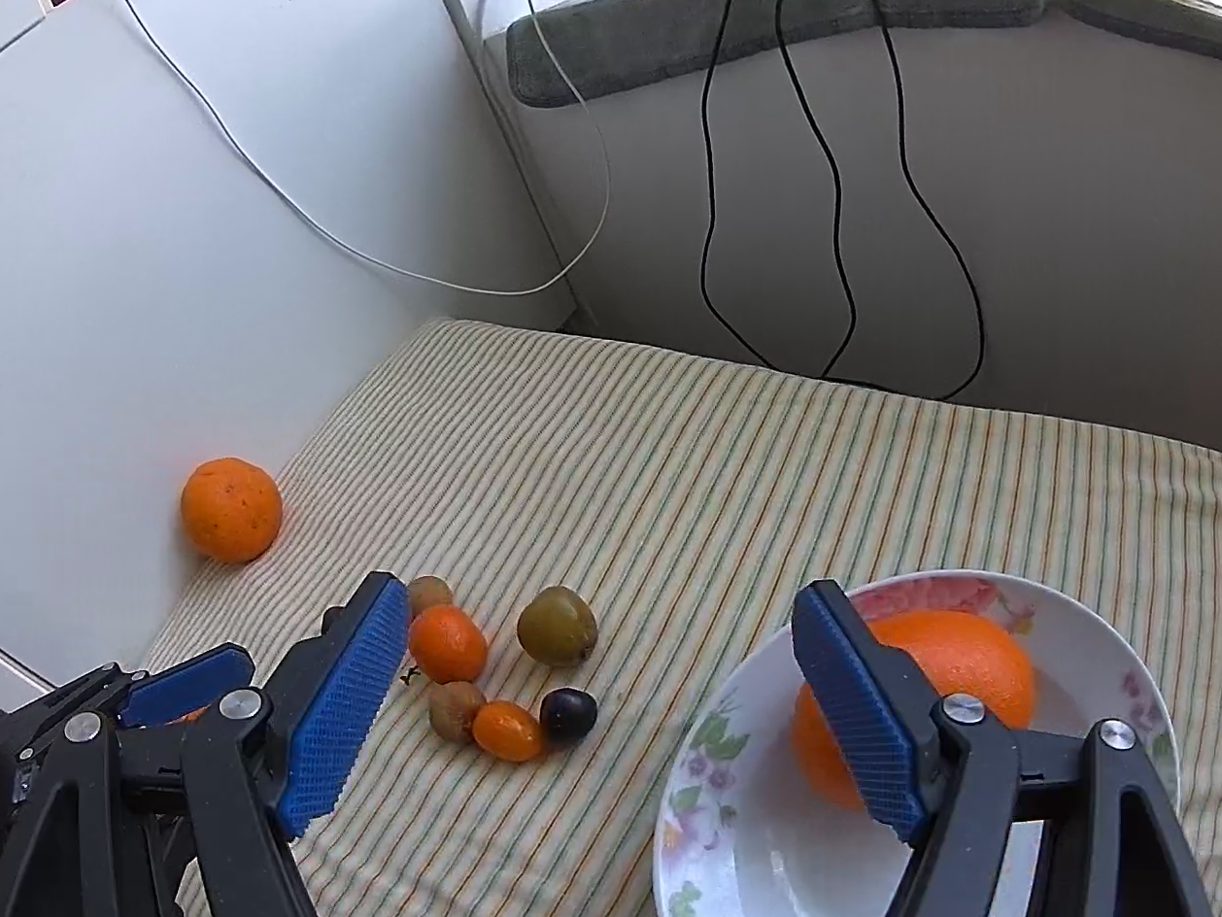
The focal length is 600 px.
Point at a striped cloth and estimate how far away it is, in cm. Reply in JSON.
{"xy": [482, 894], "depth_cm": 17.8}
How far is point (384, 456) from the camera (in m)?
0.391
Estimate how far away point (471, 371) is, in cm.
42.0
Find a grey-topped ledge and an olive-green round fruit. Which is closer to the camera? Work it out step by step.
Grey-topped ledge: at (622, 39), depth ≈ 38.1 cm
Olive-green round fruit: at (557, 627), depth ≈ 23.4 cm
Depths: 23.4 < 38.1
Closer: olive-green round fruit
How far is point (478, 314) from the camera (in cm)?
55.7
